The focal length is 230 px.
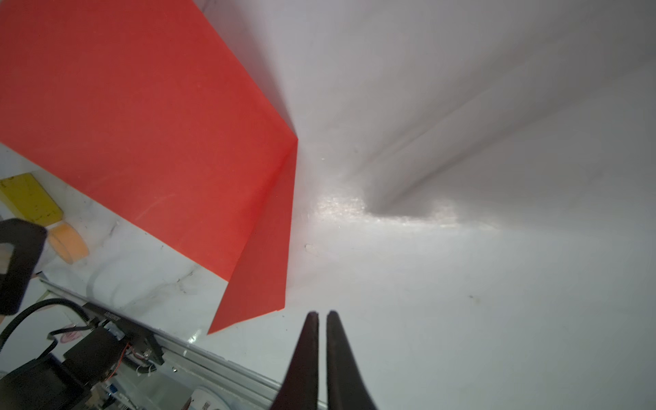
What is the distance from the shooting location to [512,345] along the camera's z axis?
0.120 meters

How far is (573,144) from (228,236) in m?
0.164

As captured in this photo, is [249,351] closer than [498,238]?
No

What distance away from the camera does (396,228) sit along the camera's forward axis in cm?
11.9

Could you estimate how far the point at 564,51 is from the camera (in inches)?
2.83

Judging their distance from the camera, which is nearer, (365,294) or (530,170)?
(530,170)

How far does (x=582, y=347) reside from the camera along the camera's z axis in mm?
106

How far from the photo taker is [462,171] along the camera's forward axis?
97mm

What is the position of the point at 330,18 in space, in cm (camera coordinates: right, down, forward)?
(0.4, -6.7, 9.3)

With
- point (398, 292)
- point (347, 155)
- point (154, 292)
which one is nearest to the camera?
point (347, 155)

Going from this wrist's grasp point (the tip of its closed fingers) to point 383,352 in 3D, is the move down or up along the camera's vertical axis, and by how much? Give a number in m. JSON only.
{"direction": "down", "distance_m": 0.054}

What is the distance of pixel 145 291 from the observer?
0.292 m

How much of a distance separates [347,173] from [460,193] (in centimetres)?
5.2

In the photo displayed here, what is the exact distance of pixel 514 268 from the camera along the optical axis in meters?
0.104

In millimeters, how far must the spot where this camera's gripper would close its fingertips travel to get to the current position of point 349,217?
54

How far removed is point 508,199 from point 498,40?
0.184 ft

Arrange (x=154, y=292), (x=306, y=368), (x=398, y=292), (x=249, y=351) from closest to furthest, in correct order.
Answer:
(x=306, y=368) → (x=398, y=292) → (x=249, y=351) → (x=154, y=292)

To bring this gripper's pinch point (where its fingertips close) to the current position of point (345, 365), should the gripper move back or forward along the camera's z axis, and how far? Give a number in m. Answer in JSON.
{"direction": "back", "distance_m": 0.029}

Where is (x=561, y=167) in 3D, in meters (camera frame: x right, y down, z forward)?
(0.088, -0.009, 0.083)

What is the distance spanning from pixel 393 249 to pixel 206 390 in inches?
15.25

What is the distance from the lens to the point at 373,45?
0.091 meters

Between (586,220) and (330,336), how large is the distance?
0.104 metres

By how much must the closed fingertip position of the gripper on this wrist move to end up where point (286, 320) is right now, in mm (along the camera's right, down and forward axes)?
(-28, 50, 98)

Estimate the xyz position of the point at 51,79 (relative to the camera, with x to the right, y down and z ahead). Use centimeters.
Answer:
(-10.7, -4.3, 9.1)

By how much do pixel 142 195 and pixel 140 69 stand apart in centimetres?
5.8

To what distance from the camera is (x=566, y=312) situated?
103 millimetres

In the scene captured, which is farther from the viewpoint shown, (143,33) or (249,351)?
(249,351)
